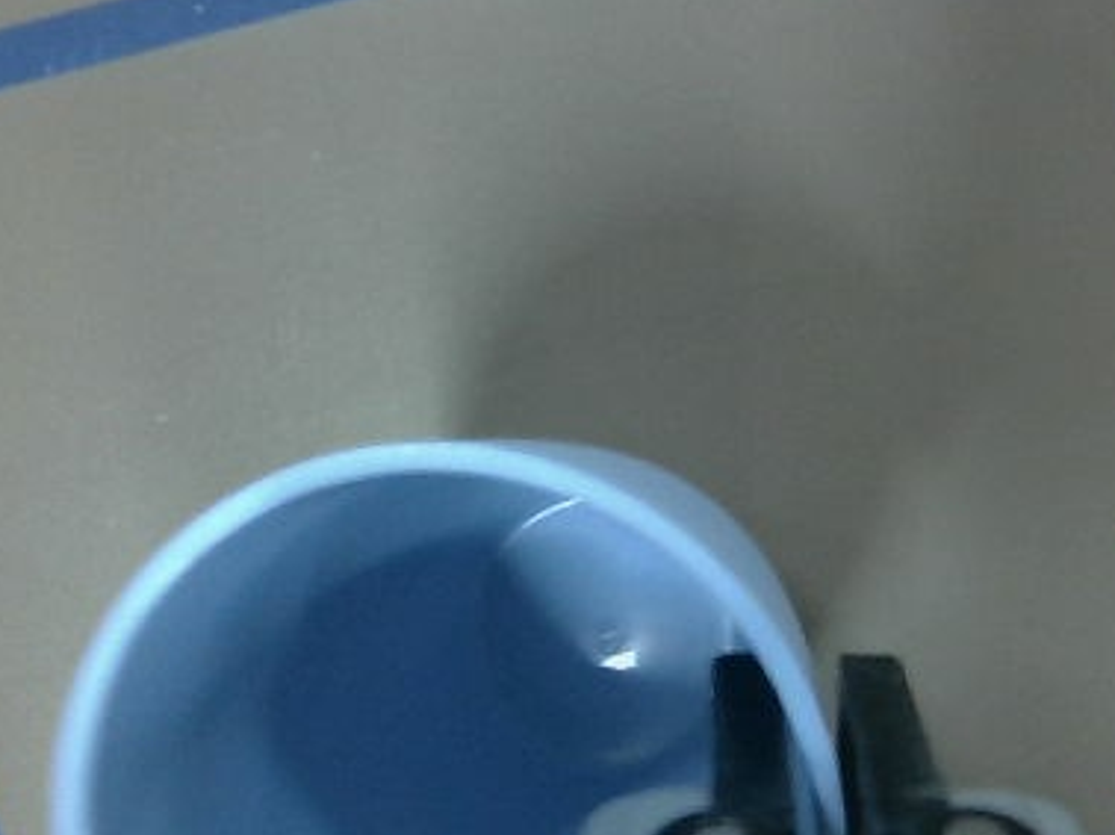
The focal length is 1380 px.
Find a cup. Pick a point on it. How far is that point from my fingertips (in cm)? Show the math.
Where the fingertips would meet: at (811, 739), depth ~ 15.9 cm
Cup: at (402, 653), depth ~ 21.0 cm
Forward = object depth - fingertip depth = 21.0 - 15.9 = 5.1 cm
Right of the fingertips ~ -5.9 cm
Down from the fingertips ~ -0.1 cm
Distance = sqrt(forward**2 + right**2 + down**2) = sqrt(5.1**2 + (-5.9)**2 + (-0.1)**2) = 7.8 cm
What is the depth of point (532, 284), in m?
0.237
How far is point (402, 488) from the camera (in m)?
0.194
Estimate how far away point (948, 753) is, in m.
0.245
